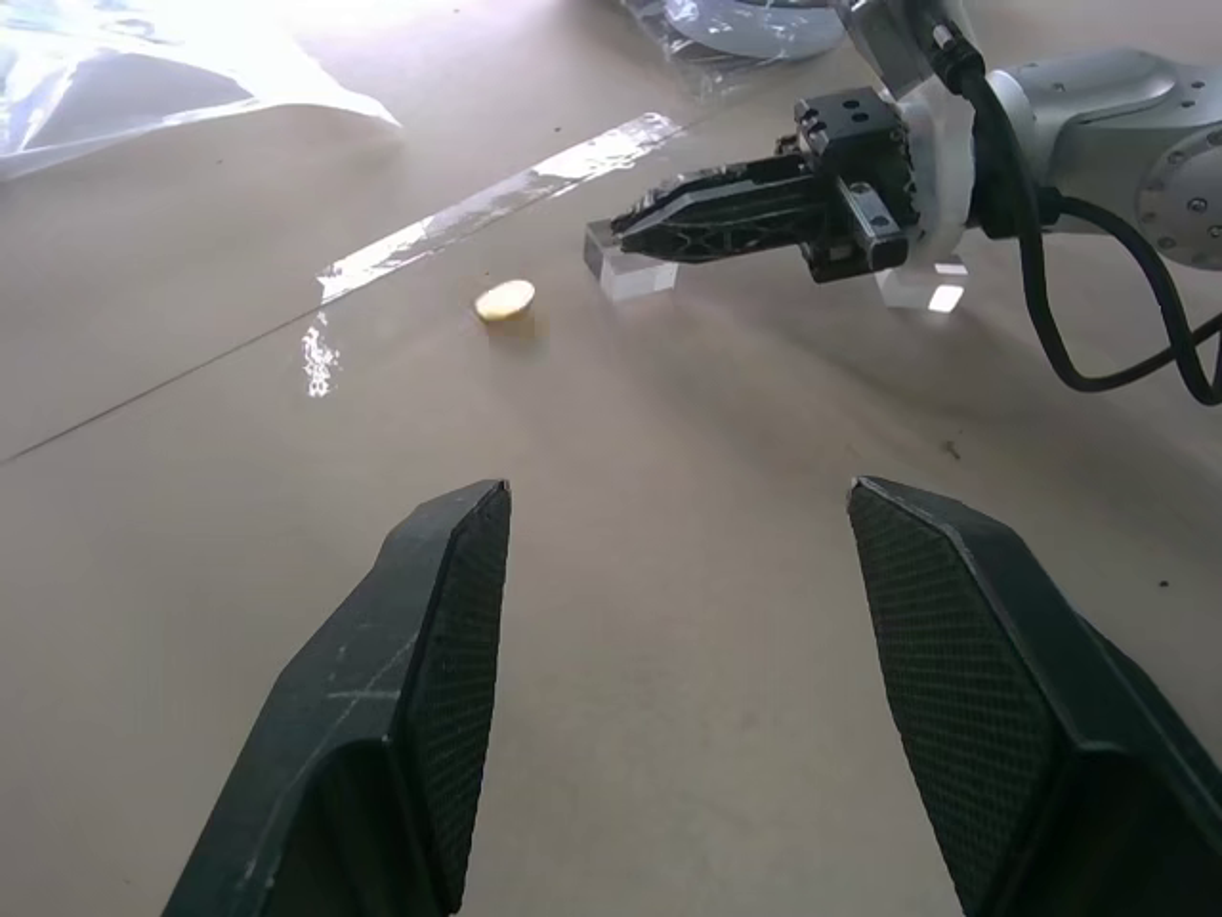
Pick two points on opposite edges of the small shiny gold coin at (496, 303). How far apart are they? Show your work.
Physical size ≈ 2.4 cm
Edges: (476, 311), (534, 291)
Apparent size = √((534 - 476)² + (311 - 291)²) = 61 px
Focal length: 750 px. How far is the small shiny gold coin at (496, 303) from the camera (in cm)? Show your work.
Distance from the camera = focal length × physical size / apparent size = 750 × 2.4 / 61 = 29.5 cm
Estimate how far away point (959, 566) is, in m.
0.072
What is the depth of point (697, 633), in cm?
21.8
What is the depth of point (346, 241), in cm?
30.9
